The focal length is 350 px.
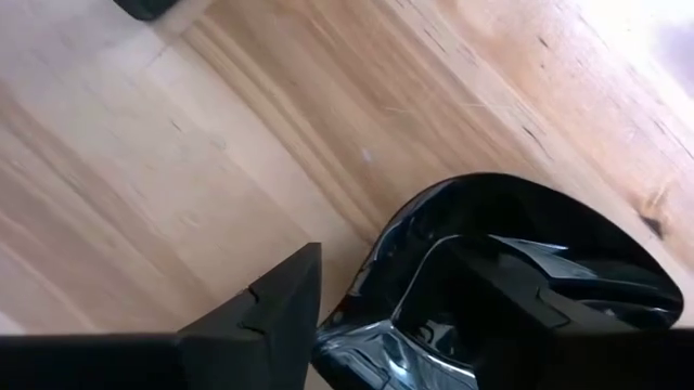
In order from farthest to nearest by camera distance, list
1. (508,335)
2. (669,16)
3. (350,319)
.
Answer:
1. (669,16)
2. (350,319)
3. (508,335)

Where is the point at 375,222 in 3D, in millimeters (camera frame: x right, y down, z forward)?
(8, 9, 122)

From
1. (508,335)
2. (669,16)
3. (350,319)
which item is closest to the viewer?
(508,335)

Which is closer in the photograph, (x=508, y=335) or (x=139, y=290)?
(x=508, y=335)

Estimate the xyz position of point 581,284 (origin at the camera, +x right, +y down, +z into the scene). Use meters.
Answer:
(0.072, 0.028, 0.110)

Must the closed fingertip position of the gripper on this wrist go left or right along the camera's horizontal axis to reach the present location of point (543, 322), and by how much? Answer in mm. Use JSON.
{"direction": "right", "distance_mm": 22}

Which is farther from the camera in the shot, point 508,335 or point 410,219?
point 410,219

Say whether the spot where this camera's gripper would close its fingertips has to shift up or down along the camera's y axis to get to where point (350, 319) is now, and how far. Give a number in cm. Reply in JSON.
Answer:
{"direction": "down", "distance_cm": 1.9}

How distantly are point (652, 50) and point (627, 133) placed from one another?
3.2cm

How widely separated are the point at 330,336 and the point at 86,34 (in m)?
0.13

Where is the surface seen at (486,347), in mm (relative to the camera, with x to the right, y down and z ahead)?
(30, 34, 78)

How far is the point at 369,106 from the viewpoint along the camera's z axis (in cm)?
12.1

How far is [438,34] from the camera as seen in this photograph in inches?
4.82

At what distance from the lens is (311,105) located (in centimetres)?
12.0

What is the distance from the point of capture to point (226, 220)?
0.391 feet

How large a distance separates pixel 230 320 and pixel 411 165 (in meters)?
0.08

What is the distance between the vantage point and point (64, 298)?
116mm

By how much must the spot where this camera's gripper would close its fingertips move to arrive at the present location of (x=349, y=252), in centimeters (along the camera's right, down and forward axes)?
(-1.2, 0.1, 1.3)

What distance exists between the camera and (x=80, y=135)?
0.379 ft

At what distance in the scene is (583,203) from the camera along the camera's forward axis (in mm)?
127

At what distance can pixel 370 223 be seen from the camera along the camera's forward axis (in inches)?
4.81

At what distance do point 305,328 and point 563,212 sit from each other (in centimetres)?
9.0

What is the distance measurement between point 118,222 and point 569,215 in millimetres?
150

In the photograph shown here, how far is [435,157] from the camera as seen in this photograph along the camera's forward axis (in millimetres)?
123

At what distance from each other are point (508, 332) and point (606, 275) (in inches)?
2.64

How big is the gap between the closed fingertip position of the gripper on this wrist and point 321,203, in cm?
2.9
